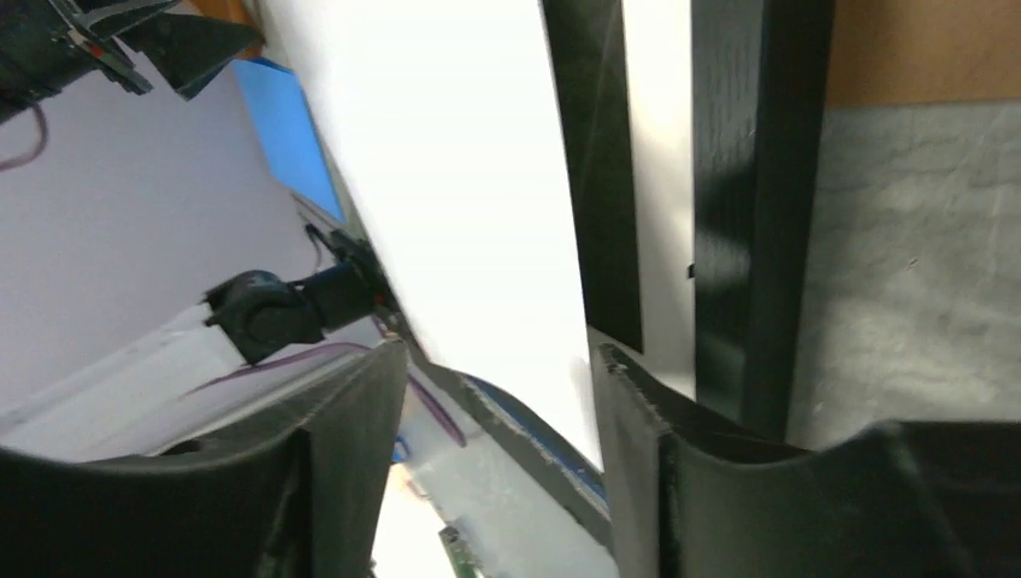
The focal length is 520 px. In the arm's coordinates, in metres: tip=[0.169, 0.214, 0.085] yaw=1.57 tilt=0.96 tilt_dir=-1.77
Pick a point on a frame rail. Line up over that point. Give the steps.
Frame rail: at (753, 181)
Where the gripper would land: (679, 258)
Offset right in the image: about 0.028 m
Offset up in the image: about 0.049 m
Image right, in the arm's axes = (cos(yaw), sin(yaw)) = (cos(1.57), sin(1.57)) = (0.001, 1.000)
Image up, in the arm's axes = (-sin(yaw), cos(yaw)) = (-1.000, 0.001)
Move = offset right * image right + offset up * image up = 0.028 * (0.001, 1.000) + 0.049 * (-1.000, 0.001) = (-0.049, 0.028) m
New position = tip + move = (0.169, 0.214) + (-0.049, 0.028) = (0.120, 0.242) m
Distance to move = sqrt((-0.049)^2 + 0.028^2) = 0.056 m
Lined up to begin with (within 0.02 m)? 0.056 >= 0.02, so no
